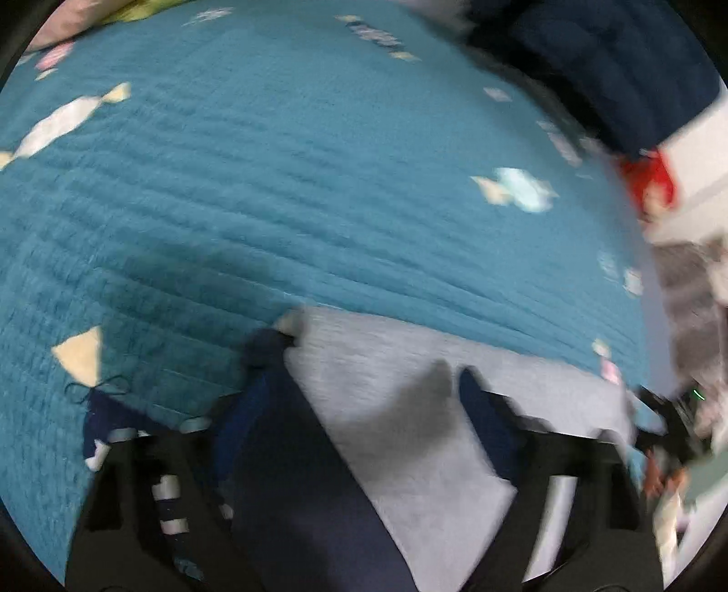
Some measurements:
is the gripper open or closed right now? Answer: it's open
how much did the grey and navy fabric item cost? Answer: i can't tell the price from a photo.
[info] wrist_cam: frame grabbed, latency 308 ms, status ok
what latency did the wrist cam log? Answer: 308 ms
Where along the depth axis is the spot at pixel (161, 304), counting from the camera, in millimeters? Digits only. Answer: 111
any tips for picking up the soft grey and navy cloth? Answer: pinch a raised fold and lift slowly
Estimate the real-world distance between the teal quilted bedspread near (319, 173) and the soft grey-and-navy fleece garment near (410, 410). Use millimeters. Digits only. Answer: 152
